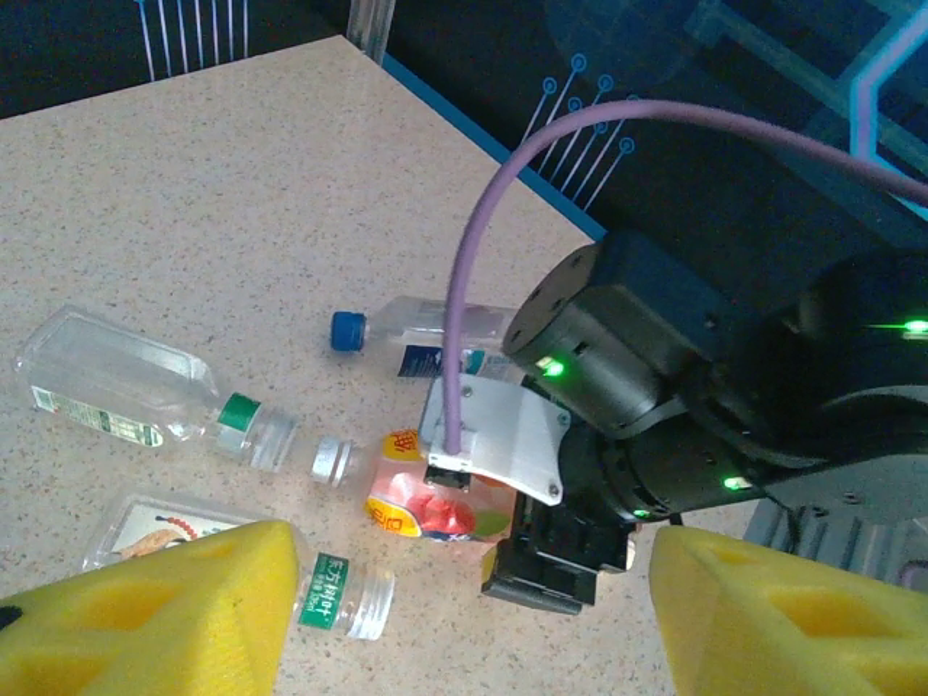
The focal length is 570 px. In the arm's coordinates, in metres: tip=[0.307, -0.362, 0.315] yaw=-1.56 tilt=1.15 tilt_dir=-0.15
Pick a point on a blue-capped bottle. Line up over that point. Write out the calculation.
Blue-capped bottle: at (400, 337)
Where the gripper would land: below the picture
Gap right in the picture ≈ 0.027 m
Gap up in the picture ≈ 0.232 m
Picture right, in the arm's axes = (cos(yaw), sin(yaw)) = (cos(-1.56), sin(-1.56)) = (0.011, -1.000)
Picture up, in the arm's axes = (-sin(yaw), cos(yaw)) = (1.000, 0.011)
Move = gap right × picture right + gap up × picture up = 0.027 × (0.011, -1.000) + 0.232 × (1.000, 0.011) = (0.232, -0.024) m
Target = tip + move = (0.307, -0.362) + (0.232, -0.024) = (0.539, -0.386) m
Length of the move = √(0.232² + (-0.024)²) = 0.233 m
Lined up to begin with (within 0.02 m)? 0.233 ≥ 0.02, so no
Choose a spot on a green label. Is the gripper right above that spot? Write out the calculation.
Green label: at (326, 586)
Where the gripper would land: below the picture
Gap right in the picture ≈ 0.001 m
Gap up in the picture ≈ 0.052 m
Picture right, in the arm's axes = (cos(yaw), sin(yaw)) = (cos(-1.56), sin(-1.56)) = (0.011, -1.000)
Picture up, in the arm's axes = (-sin(yaw), cos(yaw)) = (1.000, 0.011)
Move = gap right × picture right + gap up × picture up = 0.001 × (0.011, -1.000) + 0.052 × (1.000, 0.011) = (0.052, 0.000) m
Target = tip + move = (0.307, -0.362) + (0.052, 0.000) = (0.359, -0.362) m
Length of the move = √(0.052² + 0.000²) = 0.052 m
Lined up (within 0.02 m)? 0.052 ≥ 0.02, so no
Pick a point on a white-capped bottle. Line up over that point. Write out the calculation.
White-capped bottle: at (89, 370)
Where the gripper would land: below the picture
Gap right in the picture ≈ -0.157 m
Gap up in the picture ≈ 0.156 m
Picture right, in the arm's axes = (cos(yaw), sin(yaw)) = (cos(-1.56), sin(-1.56)) = (0.011, -1.000)
Picture up, in the arm's axes = (-sin(yaw), cos(yaw)) = (1.000, 0.011)
Move = gap right × picture right + gap up × picture up = -0.157 × (0.011, -1.000) + 0.156 × (1.000, 0.011) = (0.154, 0.159) m
Target = tip + move = (0.307, -0.362) + (0.154, 0.159) = (0.461, -0.203) m
Length of the move = √(0.154² + 0.159²) = 0.221 m
Lined up to begin with (within 0.02 m)? 0.221 ≥ 0.02, so no
